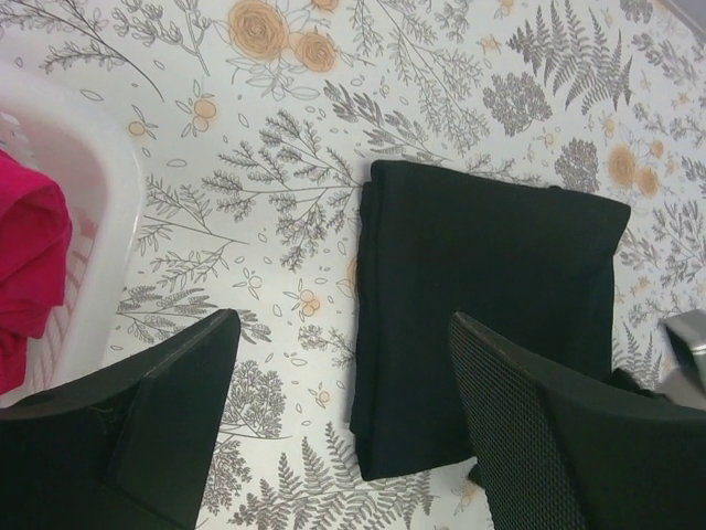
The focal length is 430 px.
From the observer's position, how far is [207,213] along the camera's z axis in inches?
10.70

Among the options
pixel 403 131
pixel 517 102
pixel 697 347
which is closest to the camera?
pixel 697 347

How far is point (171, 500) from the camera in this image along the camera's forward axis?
9.6 centimetres

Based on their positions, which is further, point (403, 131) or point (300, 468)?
point (403, 131)

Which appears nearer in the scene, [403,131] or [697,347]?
[697,347]

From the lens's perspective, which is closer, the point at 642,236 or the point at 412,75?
the point at 412,75

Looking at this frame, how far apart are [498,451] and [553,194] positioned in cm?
30.5

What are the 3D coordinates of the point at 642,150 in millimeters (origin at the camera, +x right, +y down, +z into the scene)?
(299, -118, 428)

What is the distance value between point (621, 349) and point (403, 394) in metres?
0.255

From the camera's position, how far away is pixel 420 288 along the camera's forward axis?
0.316m

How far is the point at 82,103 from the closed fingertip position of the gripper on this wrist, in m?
0.121

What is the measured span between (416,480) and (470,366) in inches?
9.87

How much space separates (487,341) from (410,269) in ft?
0.659

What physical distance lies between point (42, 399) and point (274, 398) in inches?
8.87

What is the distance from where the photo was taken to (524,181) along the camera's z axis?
37.0 centimetres

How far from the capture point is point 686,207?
45.7cm

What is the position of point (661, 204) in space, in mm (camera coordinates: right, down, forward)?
(327, -66, 440)

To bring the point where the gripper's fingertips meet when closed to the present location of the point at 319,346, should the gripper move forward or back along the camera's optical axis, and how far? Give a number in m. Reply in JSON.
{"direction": "forward", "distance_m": 0.152}

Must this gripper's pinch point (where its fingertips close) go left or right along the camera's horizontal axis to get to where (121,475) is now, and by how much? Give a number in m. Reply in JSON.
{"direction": "left", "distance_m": 0.038}

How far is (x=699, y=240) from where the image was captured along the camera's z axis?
466 mm

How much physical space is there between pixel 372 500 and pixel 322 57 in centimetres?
32.1

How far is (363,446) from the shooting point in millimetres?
304

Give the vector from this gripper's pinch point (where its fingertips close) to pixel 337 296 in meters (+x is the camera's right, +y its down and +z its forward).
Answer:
(-0.004, 0.001, 0.157)

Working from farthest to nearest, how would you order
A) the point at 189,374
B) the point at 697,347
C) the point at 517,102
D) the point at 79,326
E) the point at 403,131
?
1. the point at 517,102
2. the point at 403,131
3. the point at 697,347
4. the point at 79,326
5. the point at 189,374

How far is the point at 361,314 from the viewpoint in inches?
12.06

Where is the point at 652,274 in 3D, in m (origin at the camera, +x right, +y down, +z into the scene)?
(0.315, 0.005, 0.437)

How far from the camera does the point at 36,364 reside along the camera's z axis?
21.1 centimetres
